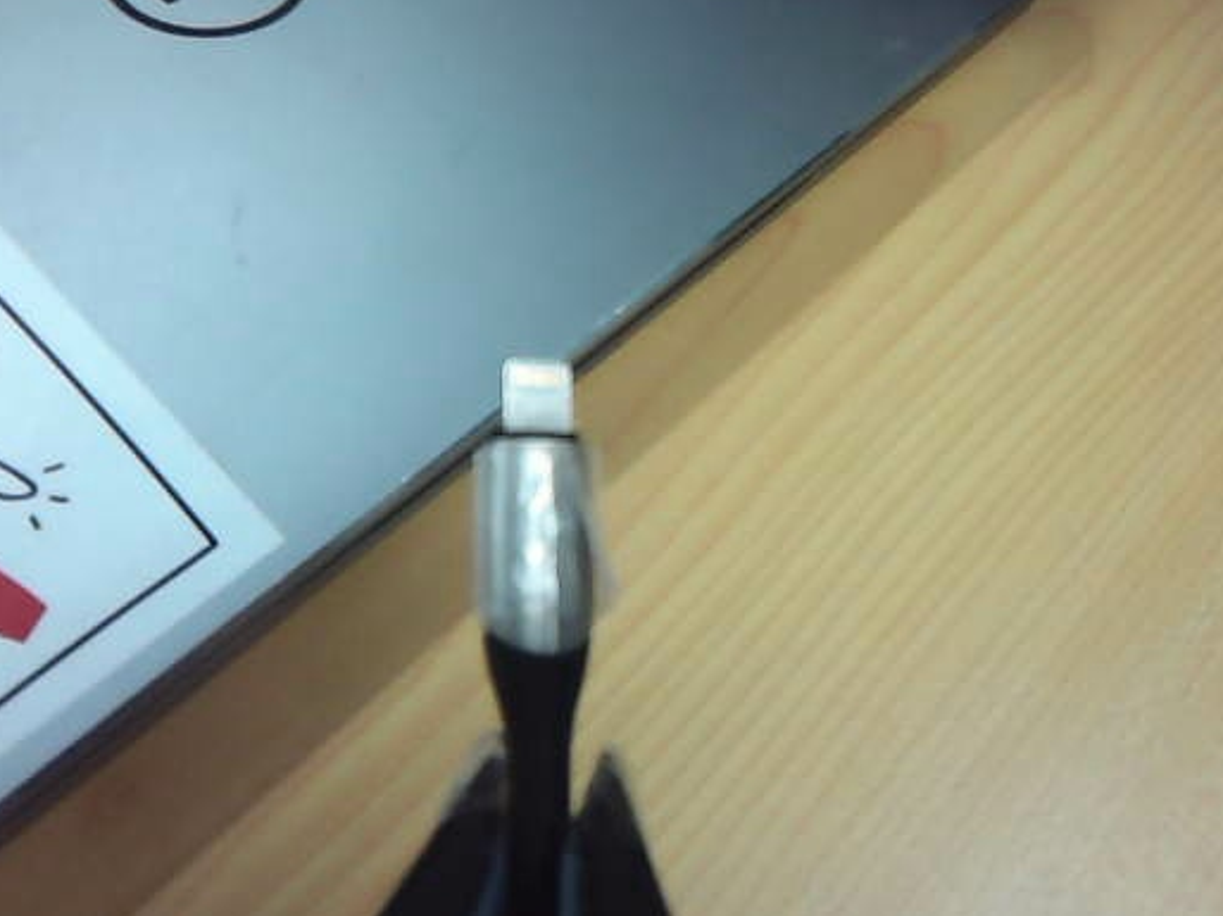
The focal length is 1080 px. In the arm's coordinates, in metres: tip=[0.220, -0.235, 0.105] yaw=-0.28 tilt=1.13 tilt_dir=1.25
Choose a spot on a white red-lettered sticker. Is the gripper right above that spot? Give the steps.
White red-lettered sticker: at (51, 524)
Spot straight below the gripper: (545, 794)
Offset right in the image: about -0.074 m
Offset up in the image: about 0.046 m
Image right, in the arm's axes = (cos(yaw), sin(yaw)) = (cos(-0.28), sin(-0.28)) = (0.961, -0.276)
Image up, in the arm's axes = (-sin(yaw), cos(yaw)) = (0.276, 0.961)
Move = offset right * image right + offset up * image up = -0.074 * (0.961, -0.276) + 0.046 * (0.276, 0.961) = (-0.058, 0.065) m
Goal = tip + move = (0.220, -0.235) + (-0.058, 0.065) = (0.162, -0.170) m
Length of the move = sqrt((-0.058)^2 + 0.065^2) = 0.087 m
Lined up (within 0.02 m)? 0.087 >= 0.02, so no
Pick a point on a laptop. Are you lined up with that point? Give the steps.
Laptop: at (293, 108)
Spot straight below the gripper: (545, 794)
Offset right in the image: about -0.056 m
Offset up in the image: about 0.134 m
Image right, in the arm's axes = (cos(yaw), sin(yaw)) = (cos(-0.28), sin(-0.28)) = (0.961, -0.276)
Image up, in the arm's axes = (-sin(yaw), cos(yaw)) = (0.276, 0.961)
Move = offset right * image right + offset up * image up = -0.056 * (0.961, -0.276) + 0.134 * (0.276, 0.961) = (-0.017, 0.144) m
Goal = tip + move = (0.220, -0.235) + (-0.017, 0.144) = (0.203, -0.091) m
Length of the move = sqrt((-0.017)^2 + 0.144^2) = 0.145 m
Lined up (within 0.02 m)? 0.145 >= 0.02, so no
